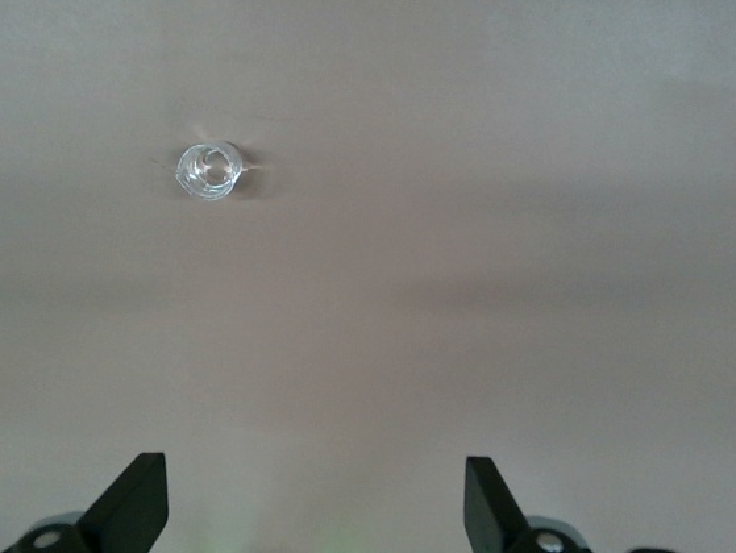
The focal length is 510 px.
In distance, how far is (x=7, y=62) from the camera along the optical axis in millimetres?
443

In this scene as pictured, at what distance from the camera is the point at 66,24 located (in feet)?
1.433

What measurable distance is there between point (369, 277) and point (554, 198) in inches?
8.19

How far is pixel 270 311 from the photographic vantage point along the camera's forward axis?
0.548m

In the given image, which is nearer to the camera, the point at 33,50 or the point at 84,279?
the point at 33,50

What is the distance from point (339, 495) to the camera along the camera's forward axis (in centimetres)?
64.5

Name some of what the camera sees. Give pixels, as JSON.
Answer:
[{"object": "glass", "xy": [210, 170]}]

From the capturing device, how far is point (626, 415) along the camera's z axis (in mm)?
635

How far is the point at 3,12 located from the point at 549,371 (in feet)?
2.142

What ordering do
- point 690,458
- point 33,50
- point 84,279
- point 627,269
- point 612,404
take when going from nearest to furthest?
point 33,50, point 84,279, point 627,269, point 612,404, point 690,458

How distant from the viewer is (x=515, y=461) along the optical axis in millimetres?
647

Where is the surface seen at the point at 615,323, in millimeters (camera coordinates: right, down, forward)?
(283, 54, 587)

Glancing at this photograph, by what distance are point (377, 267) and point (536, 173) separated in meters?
0.188

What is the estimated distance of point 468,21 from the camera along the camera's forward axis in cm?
46.4

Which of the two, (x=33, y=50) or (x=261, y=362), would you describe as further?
(x=261, y=362)

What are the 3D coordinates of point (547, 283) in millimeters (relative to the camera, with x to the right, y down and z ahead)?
(196, 8, 563)

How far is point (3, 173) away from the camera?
1.560ft

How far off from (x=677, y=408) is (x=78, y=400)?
719 mm
